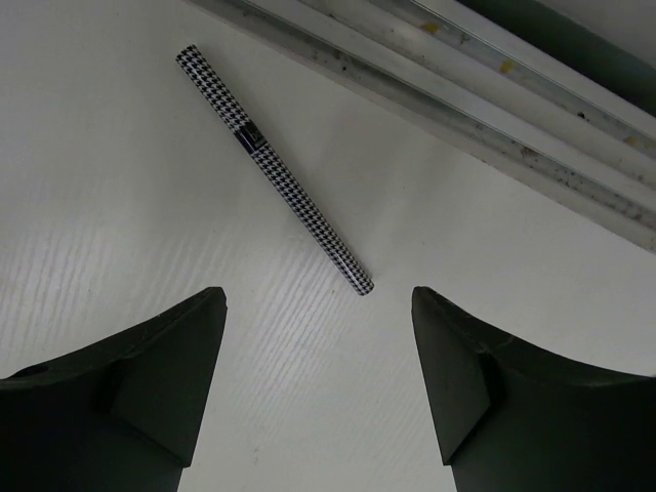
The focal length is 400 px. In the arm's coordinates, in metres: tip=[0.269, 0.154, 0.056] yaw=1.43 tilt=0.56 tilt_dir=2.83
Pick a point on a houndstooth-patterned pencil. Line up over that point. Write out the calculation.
Houndstooth-patterned pencil: at (190, 58)
Where the gripper would land: (309, 254)
Error right in the image ≈ -0.043 m
Error up in the image ≈ 0.085 m
Image right, in the arm's axes = (cos(yaw), sin(yaw)) = (cos(1.43), sin(1.43)) = (0.140, 0.990)
Image up, in the arm's axes = (-sin(yaw), cos(yaw)) = (-0.990, 0.140)
Move = error right * image right + error up * image up = -0.043 * (0.140, 0.990) + 0.085 * (-0.990, 0.140) = (-0.090, -0.031) m
Goal = tip + move = (0.269, 0.154) + (-0.090, -0.031) = (0.179, 0.123) m
Length of the move = sqrt((-0.090)^2 + (-0.031)^2) = 0.095 m
Already lined up (within 0.02 m)? 0.095 >= 0.02, so no
